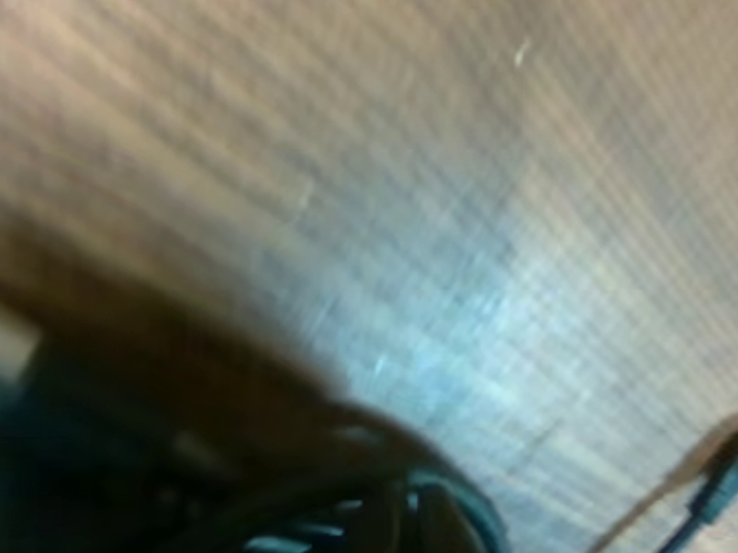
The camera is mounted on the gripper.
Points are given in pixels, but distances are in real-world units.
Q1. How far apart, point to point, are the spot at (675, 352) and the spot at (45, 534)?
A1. Roughly 0.107 meters in a straight line.

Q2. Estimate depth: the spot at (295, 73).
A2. It's about 0.079 meters away.

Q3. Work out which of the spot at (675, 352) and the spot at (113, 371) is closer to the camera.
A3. I'd say the spot at (113, 371).

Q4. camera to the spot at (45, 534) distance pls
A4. The depth is 0.088 meters.

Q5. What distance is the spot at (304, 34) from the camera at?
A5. Approximately 0.077 meters.

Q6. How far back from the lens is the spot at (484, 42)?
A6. Its depth is about 0.087 meters.

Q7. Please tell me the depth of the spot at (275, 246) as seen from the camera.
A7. Somewhere near 0.086 meters.

